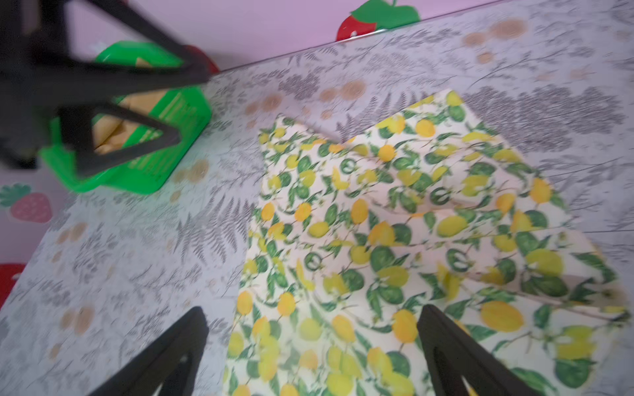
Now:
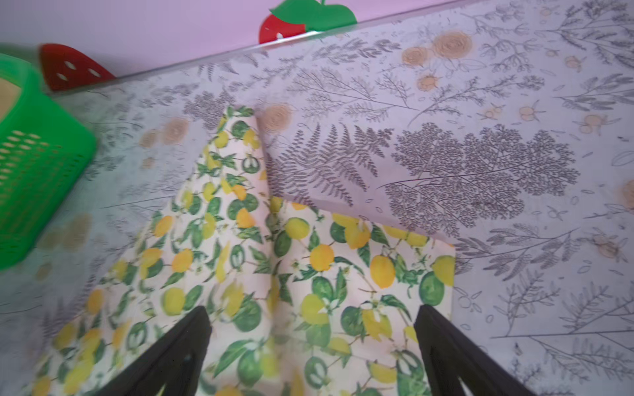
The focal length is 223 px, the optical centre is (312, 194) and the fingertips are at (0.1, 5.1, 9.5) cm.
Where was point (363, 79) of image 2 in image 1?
[428, 58]
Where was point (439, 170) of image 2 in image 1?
[495, 119]
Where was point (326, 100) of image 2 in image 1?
[395, 75]
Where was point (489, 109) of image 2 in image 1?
[542, 73]
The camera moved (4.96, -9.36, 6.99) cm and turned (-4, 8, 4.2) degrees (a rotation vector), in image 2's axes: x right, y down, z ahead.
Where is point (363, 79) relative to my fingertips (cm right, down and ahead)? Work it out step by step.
Same point in image 1: (428, 58)
Lens distortion: small, but non-square pixels can throw off triangulation
Depth by eye: about 26.7 cm
Right of the camera: about 6.1 cm
Down from the camera: about -12.9 cm
From the fingertips = (right, down, depth) - fingertips = (6.1, -12.9, 26.7) - (0.1, 5.1, 9.5) = (6.0, -18.0, 17.2) cm
Between the fingers? no
